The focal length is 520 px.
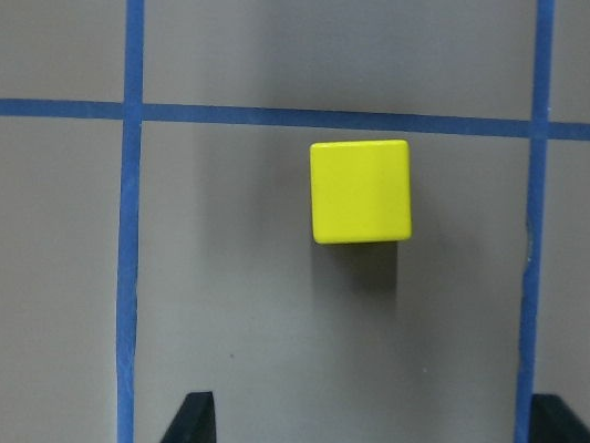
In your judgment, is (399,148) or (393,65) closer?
(399,148)

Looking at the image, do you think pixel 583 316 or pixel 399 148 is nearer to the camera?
pixel 399 148

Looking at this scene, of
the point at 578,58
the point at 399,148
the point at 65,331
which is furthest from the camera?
the point at 65,331

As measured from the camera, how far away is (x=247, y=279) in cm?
31.4

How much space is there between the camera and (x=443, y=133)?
30.3 cm

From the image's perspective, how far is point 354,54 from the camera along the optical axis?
30.5 cm

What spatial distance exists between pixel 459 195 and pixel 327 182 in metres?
0.094

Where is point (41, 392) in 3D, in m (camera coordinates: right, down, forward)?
(-0.156, 0.106, 0.324)

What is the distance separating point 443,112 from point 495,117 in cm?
3.1

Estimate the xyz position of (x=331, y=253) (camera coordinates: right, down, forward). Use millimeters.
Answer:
(22, 19, 310)

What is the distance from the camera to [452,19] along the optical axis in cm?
30.1

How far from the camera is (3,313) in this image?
0.324 metres

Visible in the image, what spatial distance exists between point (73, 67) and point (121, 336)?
0.163m

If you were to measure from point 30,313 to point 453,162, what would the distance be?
0.271m

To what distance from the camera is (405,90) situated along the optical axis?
0.303 metres

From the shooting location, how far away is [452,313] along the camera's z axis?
0.306 m

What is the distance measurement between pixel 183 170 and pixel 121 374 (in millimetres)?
131

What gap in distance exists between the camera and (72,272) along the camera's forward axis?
32.0 centimetres

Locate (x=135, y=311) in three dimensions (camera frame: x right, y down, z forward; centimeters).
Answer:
(-9.7, 5.5, 31.9)

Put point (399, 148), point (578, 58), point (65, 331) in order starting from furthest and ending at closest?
point (65, 331) > point (578, 58) > point (399, 148)

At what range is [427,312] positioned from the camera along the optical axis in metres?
0.307

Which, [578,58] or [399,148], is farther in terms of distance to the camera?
[578,58]

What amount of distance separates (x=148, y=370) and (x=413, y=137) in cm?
21.3
